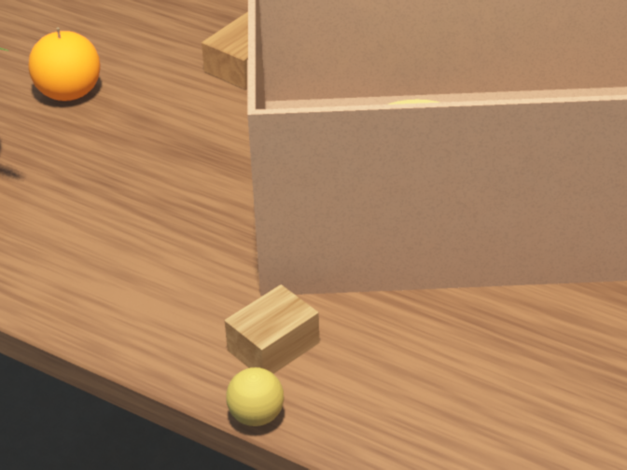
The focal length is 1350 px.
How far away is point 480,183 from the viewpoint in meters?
0.97

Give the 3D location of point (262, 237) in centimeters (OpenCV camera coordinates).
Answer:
(-3.7, 0.2, 99.3)

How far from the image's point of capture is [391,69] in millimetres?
1205

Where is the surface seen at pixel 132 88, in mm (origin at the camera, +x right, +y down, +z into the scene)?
(-168, -136, 1250)

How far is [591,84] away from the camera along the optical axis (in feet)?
4.01

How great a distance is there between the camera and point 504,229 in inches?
39.22

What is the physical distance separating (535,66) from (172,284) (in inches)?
15.63

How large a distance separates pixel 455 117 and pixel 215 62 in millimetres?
379

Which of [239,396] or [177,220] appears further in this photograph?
[177,220]

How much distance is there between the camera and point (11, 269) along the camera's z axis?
1.06m

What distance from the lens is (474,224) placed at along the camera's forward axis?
0.99 metres

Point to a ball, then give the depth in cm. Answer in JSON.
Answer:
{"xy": [255, 396], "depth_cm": 90.6}

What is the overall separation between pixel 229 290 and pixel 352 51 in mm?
274

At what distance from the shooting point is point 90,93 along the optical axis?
1.25 meters

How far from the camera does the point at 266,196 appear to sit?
968 mm

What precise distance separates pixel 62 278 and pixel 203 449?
766 millimetres

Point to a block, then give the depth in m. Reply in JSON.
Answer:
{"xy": [272, 330], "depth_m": 0.959}

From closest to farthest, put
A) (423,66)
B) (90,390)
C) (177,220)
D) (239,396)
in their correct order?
1. (239,396)
2. (90,390)
3. (177,220)
4. (423,66)
